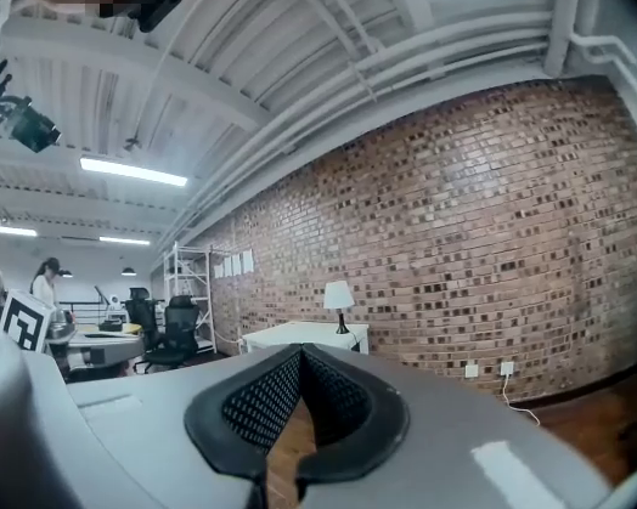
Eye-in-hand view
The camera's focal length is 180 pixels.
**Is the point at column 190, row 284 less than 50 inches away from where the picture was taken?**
Nope.

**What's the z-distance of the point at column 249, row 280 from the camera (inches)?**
I'd estimate 89.9 inches.

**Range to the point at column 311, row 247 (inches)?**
Approximately 69.3 inches.

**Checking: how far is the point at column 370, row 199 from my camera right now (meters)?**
1.464 meters, roughly.

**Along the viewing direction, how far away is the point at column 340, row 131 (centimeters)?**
Roughly 163.9 centimeters.

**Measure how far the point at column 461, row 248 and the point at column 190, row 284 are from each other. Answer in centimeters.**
Close to 423.1 centimeters.

